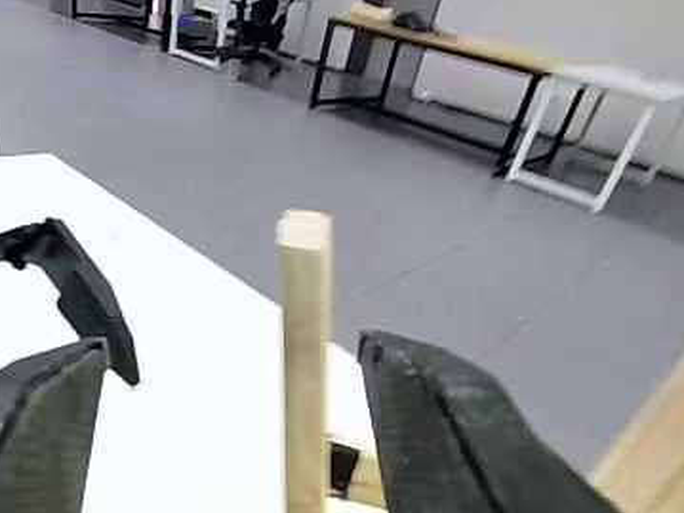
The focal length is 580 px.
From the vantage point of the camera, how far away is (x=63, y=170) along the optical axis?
2.258 ft

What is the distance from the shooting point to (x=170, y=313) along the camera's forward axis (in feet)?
1.592

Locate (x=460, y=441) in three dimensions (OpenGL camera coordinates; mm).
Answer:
(13, -21, -67)

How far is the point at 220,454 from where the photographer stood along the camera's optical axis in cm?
36.4

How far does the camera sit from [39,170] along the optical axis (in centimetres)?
67.3

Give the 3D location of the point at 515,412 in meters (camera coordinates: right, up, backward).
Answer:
(0.021, -0.019, -0.073)

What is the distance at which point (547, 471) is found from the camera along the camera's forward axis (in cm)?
6.7

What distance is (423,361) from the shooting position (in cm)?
8.1

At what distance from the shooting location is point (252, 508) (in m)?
0.334

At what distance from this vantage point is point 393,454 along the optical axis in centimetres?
8.6

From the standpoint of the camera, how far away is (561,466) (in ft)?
0.223
